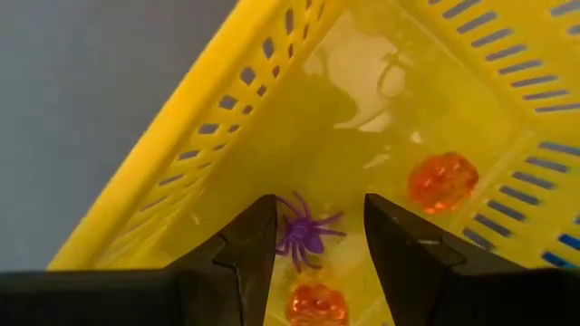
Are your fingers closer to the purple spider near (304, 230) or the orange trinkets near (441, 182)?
the purple spider
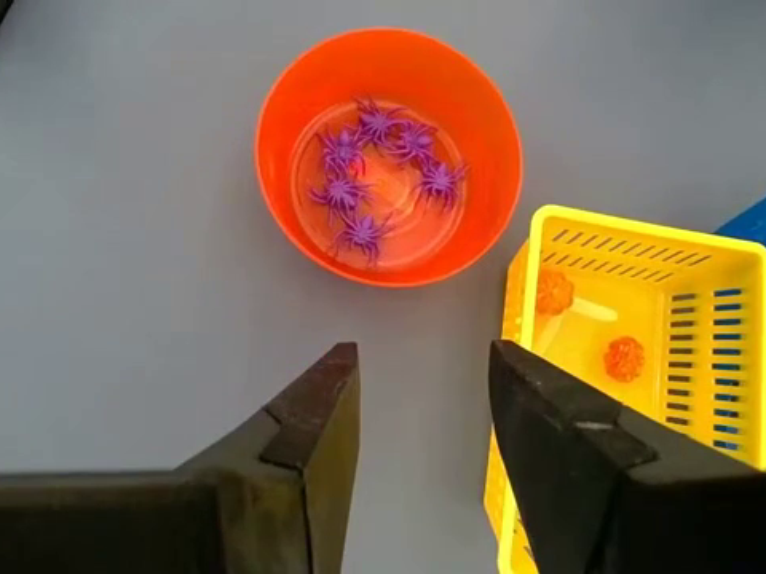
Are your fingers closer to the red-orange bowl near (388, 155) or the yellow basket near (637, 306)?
the red-orange bowl
